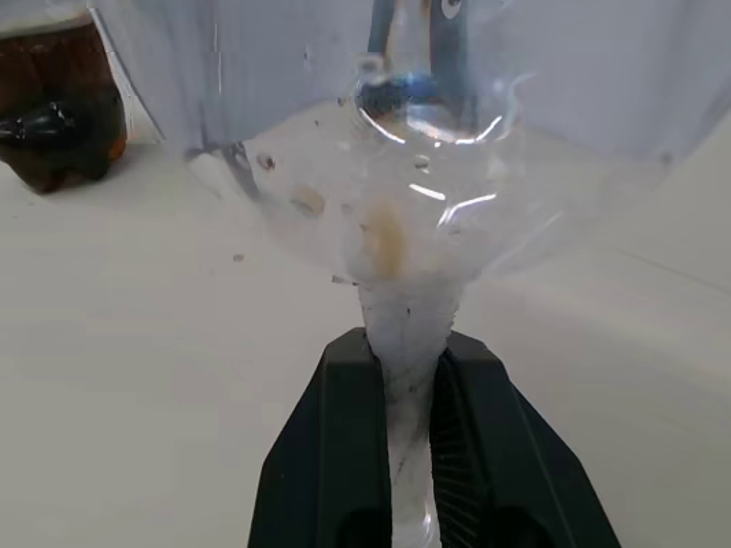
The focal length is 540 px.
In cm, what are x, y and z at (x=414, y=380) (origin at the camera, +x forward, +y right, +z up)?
(8.1, 0.7, -1.6)

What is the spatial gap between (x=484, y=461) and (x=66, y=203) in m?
0.266

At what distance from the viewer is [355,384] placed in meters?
0.072

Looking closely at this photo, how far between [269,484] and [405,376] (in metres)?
0.027

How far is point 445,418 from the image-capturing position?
77 mm

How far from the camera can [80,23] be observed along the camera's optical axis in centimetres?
24.1

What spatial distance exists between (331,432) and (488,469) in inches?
0.76

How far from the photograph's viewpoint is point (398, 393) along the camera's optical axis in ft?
0.267

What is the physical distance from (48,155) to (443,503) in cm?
25.5

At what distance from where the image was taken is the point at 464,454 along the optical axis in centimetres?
6.8

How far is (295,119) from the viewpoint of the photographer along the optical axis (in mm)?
107

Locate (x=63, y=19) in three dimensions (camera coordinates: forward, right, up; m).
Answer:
(0.236, -0.135, 0.114)

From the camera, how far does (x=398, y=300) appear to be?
0.074 meters

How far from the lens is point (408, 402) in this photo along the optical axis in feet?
0.269

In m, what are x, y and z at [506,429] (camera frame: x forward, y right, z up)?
(0.068, 0.018, -0.020)

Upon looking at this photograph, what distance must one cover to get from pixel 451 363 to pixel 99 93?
25.0 cm

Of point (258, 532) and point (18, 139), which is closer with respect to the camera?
point (258, 532)

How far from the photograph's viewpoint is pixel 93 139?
26.0 centimetres
